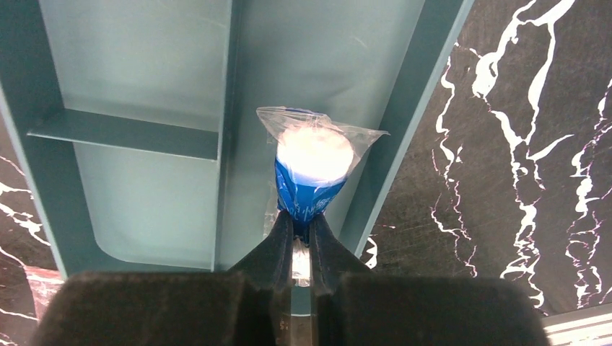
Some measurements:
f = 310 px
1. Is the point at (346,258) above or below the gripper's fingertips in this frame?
Below
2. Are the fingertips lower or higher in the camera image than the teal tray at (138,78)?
Lower
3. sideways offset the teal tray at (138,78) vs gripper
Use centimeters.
Left by 7.0 centimeters
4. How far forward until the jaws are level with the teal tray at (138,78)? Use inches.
1.5 inches
